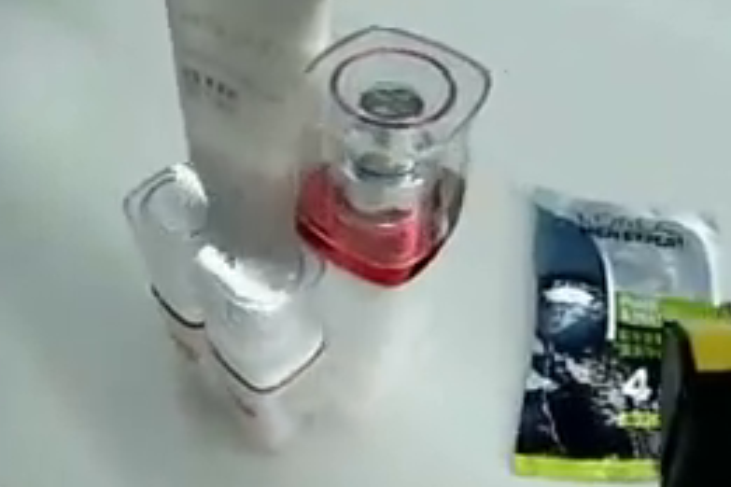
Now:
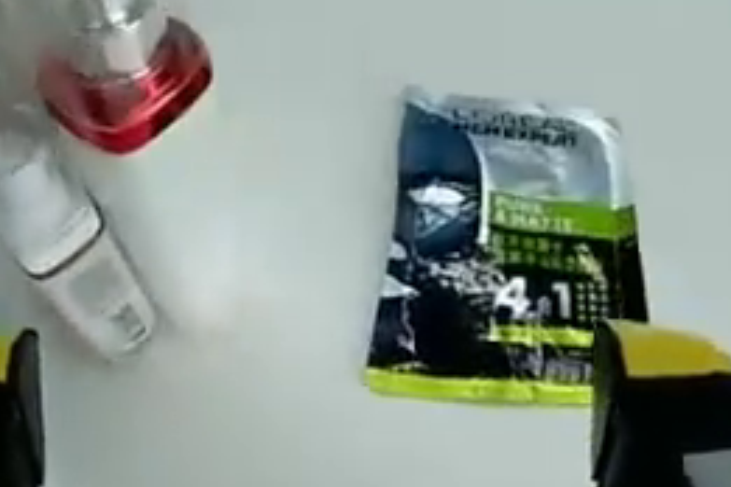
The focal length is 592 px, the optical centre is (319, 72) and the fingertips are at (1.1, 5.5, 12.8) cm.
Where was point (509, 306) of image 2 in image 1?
[632, 395]
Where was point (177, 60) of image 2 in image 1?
[441, 201]
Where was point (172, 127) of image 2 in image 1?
[431, 262]
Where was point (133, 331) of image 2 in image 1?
[306, 426]
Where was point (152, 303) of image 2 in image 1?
[330, 402]
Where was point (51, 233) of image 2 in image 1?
[287, 353]
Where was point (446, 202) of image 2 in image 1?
[577, 301]
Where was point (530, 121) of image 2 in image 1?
[645, 224]
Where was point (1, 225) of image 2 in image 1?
[225, 341]
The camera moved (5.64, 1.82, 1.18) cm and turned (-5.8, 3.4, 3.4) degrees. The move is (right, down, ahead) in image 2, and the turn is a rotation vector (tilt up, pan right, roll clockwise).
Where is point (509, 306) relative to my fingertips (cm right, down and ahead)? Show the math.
In image 1: (632, 395)
Lens distortion: too large to triangulate
Depth ≈ 21.0 cm
Right of the camera ≈ 7.4 cm
Down from the camera ≈ 9.2 cm
From the fingertips = (right, down, depth) - fingertips = (7.4, 9.2, 21.0) - (1.1, 5.5, 12.8) = (6.3, 3.7, 8.2) cm
Would the fingertips close on that exact spot? no
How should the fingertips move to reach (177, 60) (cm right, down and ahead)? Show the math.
In image 1: (441, 201)
Lens distortion: small
With the camera's turn undone = (441, 201) rotated by (5.8, -3.4, -3.4) degrees = (409, 132)
Shift in x = 409 - 177 = 232 px
Pixels from centre = 409 - 319 = 90 px
Depth = (focal length × move right - pixels from centre × move ahead) / shift = (592 × 5.64 - 90 × 1.18) / 232 = (3338.88 - 106.2) / 232 = 3232.68 / 232 = 13.9 cm
Right of the camera = (x - centre x) × depth / focal length = (177 - 319) × 13.9 / 592 = -3.3 cm
Down from the camera = (y - centre y) × depth / focal length = (60 - 72) × 13.9 / 592 = -0.3 cm
From the fingertips = (right, down, depth) - fingertips = (-3.3, -0.3, 13.9) - (1.1, 5.5, 12.8) = (-4.4, -5.8, 1.1) cm
Would the fingertips close on that exact spot? no
